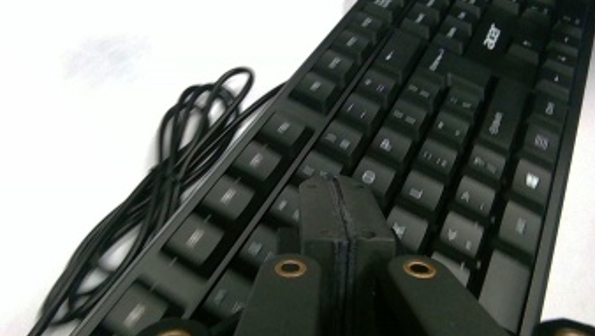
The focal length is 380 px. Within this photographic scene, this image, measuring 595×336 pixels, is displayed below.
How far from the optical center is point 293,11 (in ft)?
0.794

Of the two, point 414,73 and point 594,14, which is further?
point 594,14

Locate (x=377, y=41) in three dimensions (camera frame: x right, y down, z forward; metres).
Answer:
(0.041, -0.065, 0.199)

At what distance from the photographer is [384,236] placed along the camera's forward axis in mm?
75

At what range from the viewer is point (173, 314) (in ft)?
0.382

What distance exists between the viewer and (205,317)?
0.114 m

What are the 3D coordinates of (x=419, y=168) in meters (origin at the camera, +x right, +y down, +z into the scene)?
(0.049, 0.000, 0.155)

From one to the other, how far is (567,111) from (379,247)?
16.9 centimetres

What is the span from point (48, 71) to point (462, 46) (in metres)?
0.215

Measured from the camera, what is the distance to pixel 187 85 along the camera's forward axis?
0.199m

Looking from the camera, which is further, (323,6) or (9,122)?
(323,6)

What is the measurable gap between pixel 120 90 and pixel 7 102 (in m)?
0.052

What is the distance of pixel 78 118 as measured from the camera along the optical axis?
182 millimetres

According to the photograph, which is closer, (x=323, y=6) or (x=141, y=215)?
(x=141, y=215)

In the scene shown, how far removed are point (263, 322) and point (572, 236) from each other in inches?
6.64

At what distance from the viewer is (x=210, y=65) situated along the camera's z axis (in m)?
0.209

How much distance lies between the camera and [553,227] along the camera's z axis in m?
0.151
